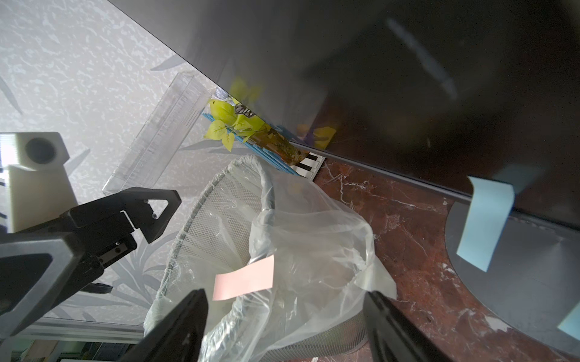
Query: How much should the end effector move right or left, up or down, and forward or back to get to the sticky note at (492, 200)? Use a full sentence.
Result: In the tool frame, the sticky note at (492, 200) is offset from the fingertips by 5.1 in right, 0.9 in up and 1.8 in forward.
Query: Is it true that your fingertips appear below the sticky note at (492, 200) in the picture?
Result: Yes.
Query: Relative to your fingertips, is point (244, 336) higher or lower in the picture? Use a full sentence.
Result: Point (244, 336) is lower in the picture.
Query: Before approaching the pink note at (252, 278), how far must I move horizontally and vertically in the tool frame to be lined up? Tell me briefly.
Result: You'd move 1.0 in left and 1.7 in down.
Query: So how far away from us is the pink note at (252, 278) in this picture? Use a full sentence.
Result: The pink note at (252, 278) has a depth from the camera of 6.1 in.
